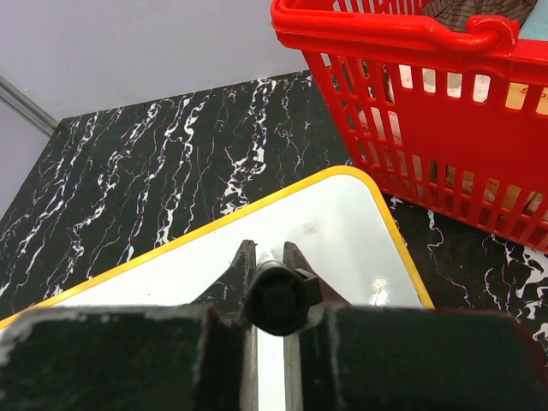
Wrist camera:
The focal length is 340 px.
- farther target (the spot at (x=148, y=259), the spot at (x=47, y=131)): the spot at (x=47, y=131)
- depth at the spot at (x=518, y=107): 19.8 cm
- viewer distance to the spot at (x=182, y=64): 59.8 cm
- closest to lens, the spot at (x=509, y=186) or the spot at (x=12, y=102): the spot at (x=509, y=186)
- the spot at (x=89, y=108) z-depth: 72.8 cm
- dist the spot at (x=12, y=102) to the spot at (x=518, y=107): 87.0 cm
